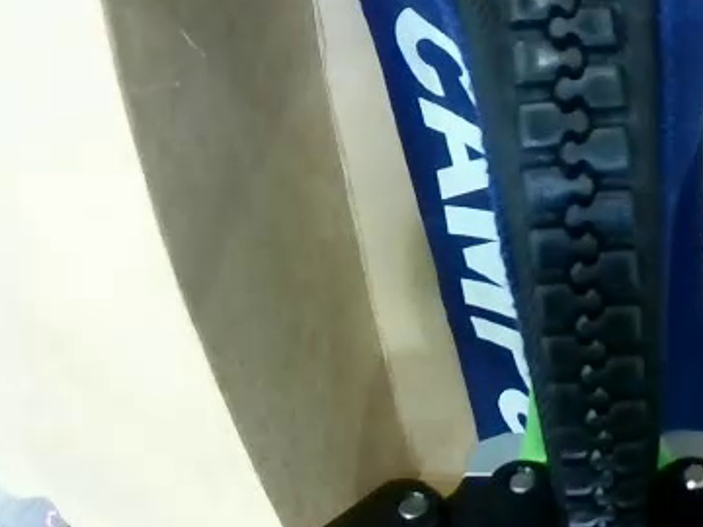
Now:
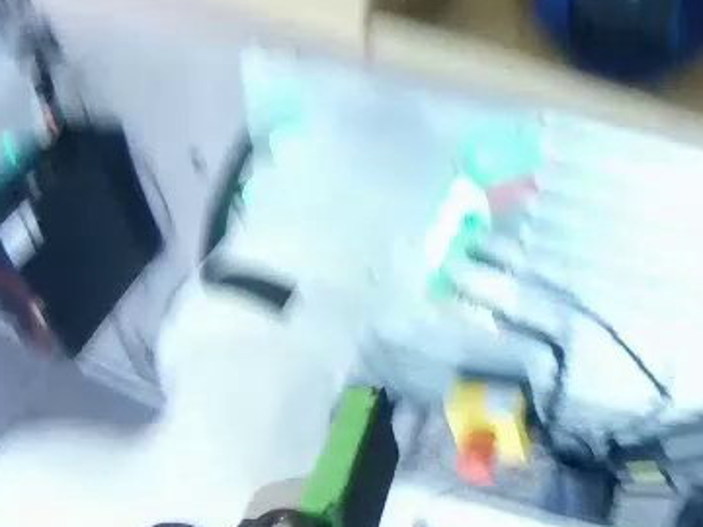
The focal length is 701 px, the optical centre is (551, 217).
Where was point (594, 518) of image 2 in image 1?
out of view
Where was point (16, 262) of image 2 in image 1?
out of view
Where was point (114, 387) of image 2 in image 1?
out of view
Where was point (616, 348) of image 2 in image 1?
out of view
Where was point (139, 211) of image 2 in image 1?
out of view
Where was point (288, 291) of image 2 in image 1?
out of view
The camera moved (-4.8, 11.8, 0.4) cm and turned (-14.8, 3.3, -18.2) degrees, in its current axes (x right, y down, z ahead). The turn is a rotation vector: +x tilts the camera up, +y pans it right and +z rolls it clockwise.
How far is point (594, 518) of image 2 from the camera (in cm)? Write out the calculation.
Match in image 1: out of view, so can't triangulate
Depth by eye: about 69.8 cm
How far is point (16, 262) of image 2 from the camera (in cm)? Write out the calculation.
Match in image 1: out of view, so can't triangulate
Depth by eye: about 136.0 cm
